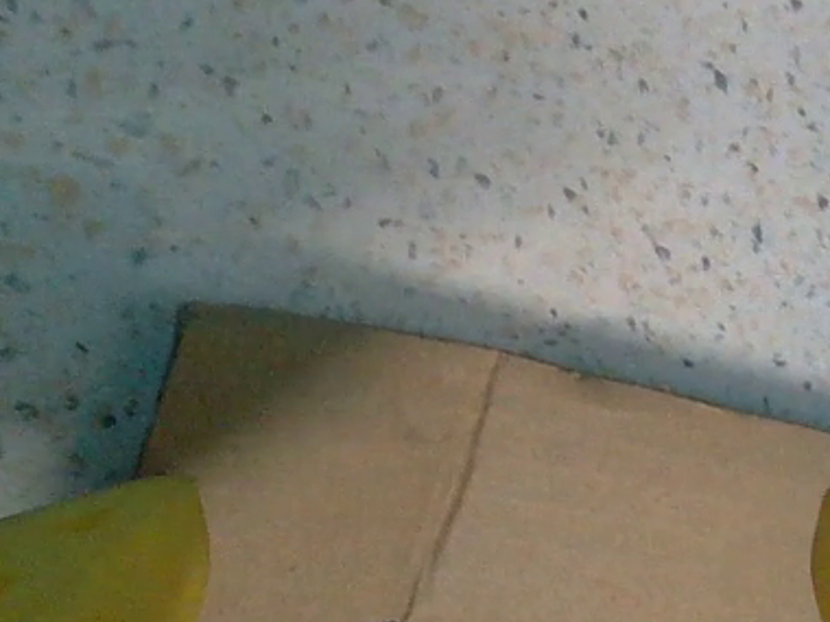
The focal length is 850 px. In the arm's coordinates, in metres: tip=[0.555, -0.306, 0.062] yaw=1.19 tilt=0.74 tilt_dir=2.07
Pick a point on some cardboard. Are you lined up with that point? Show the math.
Cardboard: pixel (586, 546)
Spot straight below the gripper: (369, 459)
Offset right in the picture ≈ 0.041 m
Offset up in the picture ≈ -0.019 m
Picture right, in the arm's axes = (cos(yaw), sin(yaw)) = (cos(1.19), sin(1.19)) = (0.372, 0.928)
Picture up, in the arm's axes = (-sin(yaw), cos(yaw)) = (-0.928, 0.372)
Move = offset right × picture right + offset up × picture up = 0.041 × (0.372, 0.928) + (-0.019) × (-0.928, 0.372) = (0.033, 0.031) m
New position = tip + move = (0.555, -0.306) + (0.033, 0.031) = (0.588, -0.275) m
Length of the move = √(0.033² + 0.031²) = 0.045 m
Lined up (within 0.02 m)? 0.045 ≥ 0.02, so no
